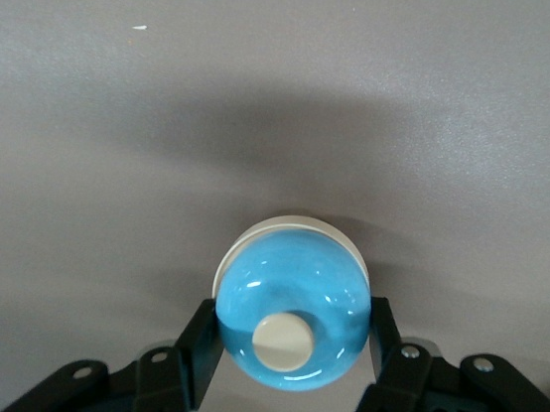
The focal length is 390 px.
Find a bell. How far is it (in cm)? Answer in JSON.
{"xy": [290, 318], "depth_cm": 12.1}
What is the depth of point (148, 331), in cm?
19.1
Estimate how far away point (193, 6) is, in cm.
17.0
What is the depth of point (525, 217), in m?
0.17
